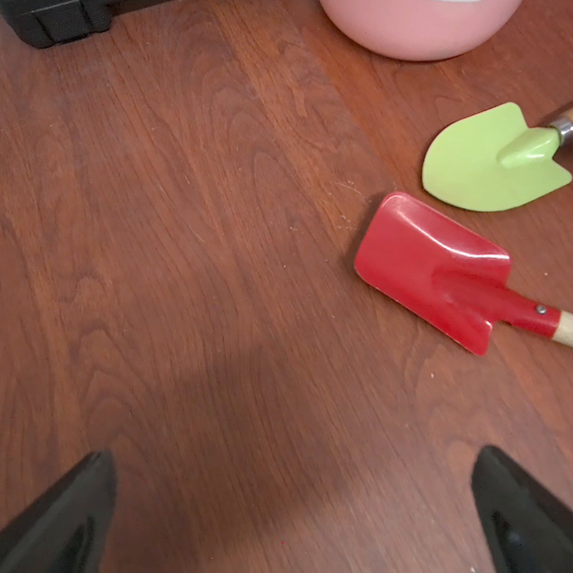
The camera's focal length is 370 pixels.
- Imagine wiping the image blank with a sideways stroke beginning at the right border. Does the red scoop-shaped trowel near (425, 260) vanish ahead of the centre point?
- Yes.
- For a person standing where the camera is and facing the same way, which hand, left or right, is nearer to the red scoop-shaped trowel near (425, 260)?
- Right.
